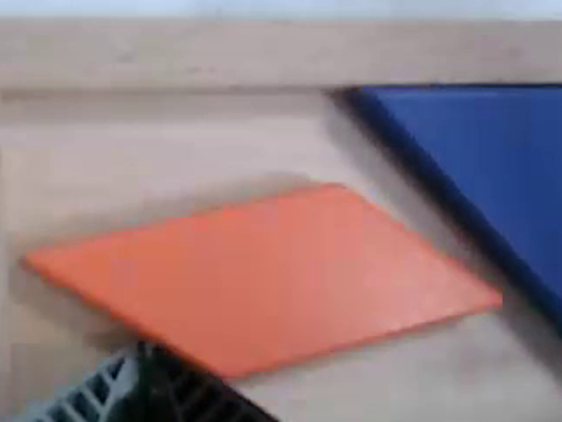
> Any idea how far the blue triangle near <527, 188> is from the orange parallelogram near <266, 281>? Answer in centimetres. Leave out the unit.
5.1
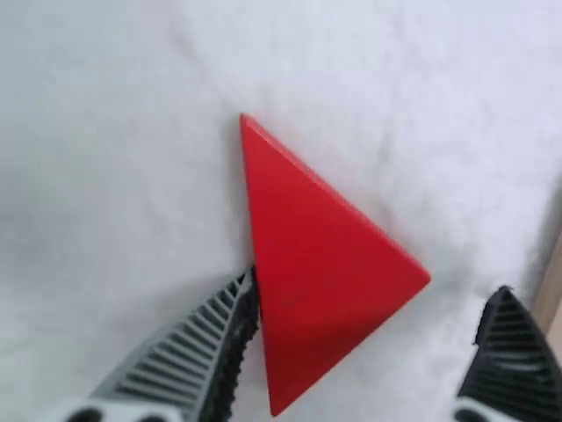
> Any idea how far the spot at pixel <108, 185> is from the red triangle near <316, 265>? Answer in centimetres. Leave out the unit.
6.0
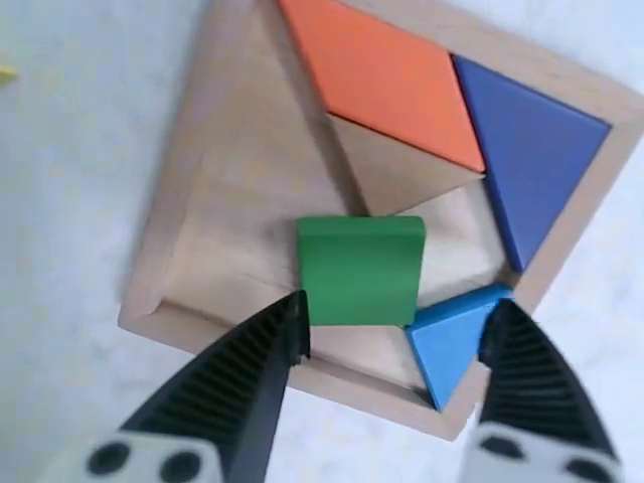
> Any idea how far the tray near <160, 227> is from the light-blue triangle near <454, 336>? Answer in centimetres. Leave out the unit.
10.0
